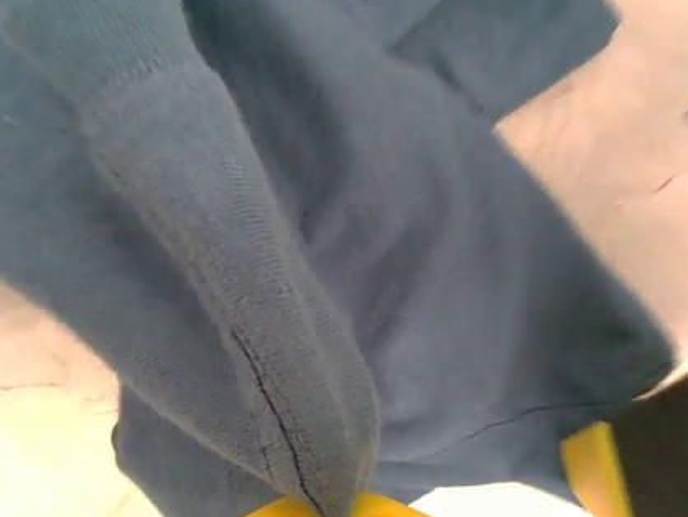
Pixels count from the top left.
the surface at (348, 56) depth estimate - 177 mm
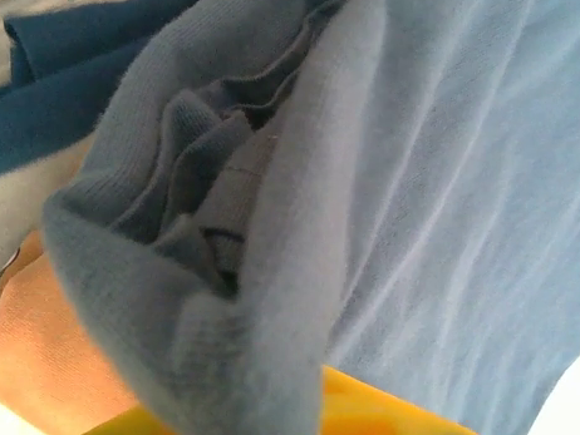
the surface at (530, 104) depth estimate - 186 mm
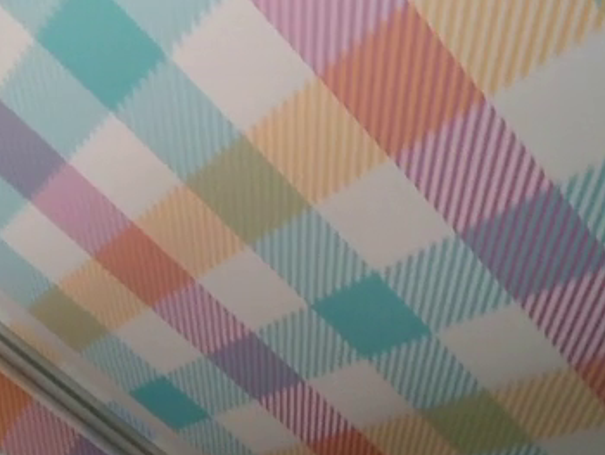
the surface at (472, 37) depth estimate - 474 mm
